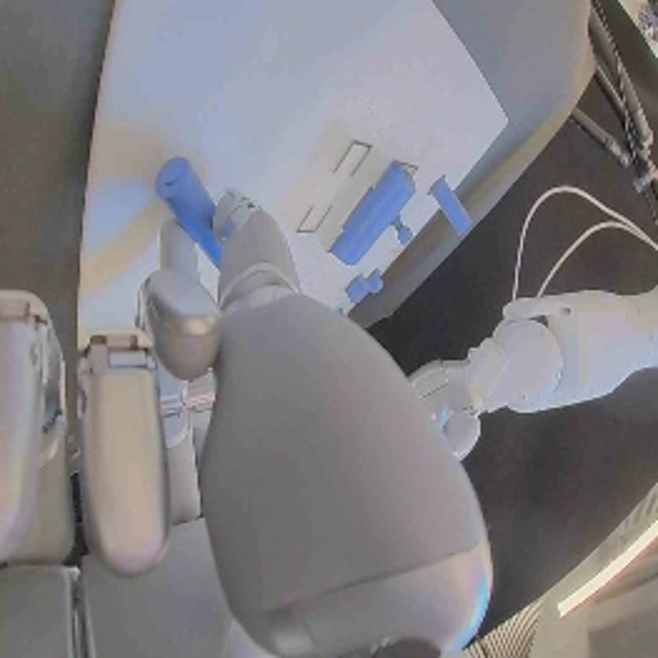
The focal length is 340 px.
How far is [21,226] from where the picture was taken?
81mm

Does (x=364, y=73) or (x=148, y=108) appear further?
(x=364, y=73)

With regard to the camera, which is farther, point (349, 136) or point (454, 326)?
point (454, 326)

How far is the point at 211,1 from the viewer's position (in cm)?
7.3

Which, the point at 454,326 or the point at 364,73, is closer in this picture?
the point at 364,73

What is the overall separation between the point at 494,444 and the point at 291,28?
1038 mm

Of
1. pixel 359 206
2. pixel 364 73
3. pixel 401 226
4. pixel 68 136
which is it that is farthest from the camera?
pixel 401 226

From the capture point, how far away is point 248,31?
89 mm

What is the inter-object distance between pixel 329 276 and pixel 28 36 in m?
0.271

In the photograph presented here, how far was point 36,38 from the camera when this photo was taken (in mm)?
49

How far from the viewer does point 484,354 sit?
1.299ft

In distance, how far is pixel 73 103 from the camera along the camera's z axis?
69mm

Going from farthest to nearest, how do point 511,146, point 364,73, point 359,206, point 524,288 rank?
point 524,288
point 511,146
point 359,206
point 364,73

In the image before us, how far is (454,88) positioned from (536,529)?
3.631 ft

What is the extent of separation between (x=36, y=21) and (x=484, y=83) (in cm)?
27.7

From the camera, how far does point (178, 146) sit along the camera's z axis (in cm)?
10.4

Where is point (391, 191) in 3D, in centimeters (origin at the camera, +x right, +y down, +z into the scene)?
(3.8, -6.3, 19.0)

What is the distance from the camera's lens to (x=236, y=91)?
104mm

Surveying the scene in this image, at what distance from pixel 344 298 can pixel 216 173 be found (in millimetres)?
275

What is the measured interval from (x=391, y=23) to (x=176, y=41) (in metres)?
0.096

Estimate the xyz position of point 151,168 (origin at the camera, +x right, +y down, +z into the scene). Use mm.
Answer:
(-61, -46, 102)

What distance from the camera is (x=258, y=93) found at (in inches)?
4.38

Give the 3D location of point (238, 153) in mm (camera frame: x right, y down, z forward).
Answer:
(-36, -58, 128)
